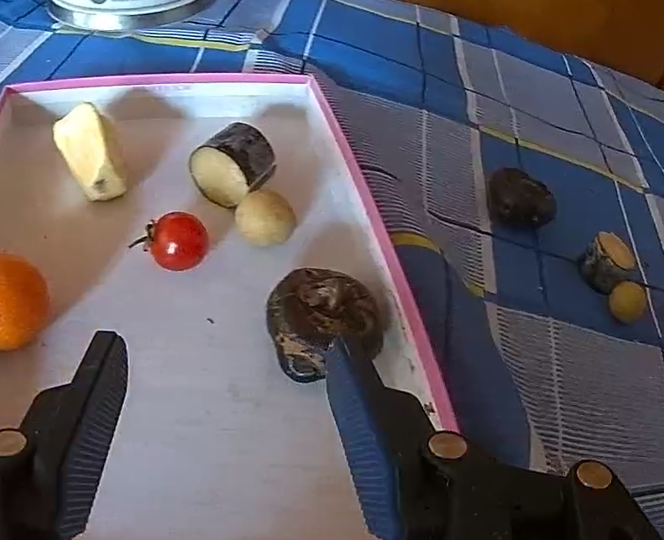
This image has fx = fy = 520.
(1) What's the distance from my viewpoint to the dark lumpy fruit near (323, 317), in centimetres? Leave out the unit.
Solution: 19.7
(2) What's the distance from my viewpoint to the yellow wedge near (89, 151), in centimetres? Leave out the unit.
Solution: 21.8
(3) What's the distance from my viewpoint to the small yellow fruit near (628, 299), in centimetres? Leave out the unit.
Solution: 27.1
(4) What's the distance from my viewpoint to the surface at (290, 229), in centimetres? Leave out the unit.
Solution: 23.9
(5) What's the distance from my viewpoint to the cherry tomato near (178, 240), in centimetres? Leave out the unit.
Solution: 21.0
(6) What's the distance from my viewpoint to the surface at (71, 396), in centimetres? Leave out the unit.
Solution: 8.4
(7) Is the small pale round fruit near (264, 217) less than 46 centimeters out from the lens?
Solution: Yes.
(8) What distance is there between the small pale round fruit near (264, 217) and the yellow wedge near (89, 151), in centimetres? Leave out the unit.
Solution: 9.0
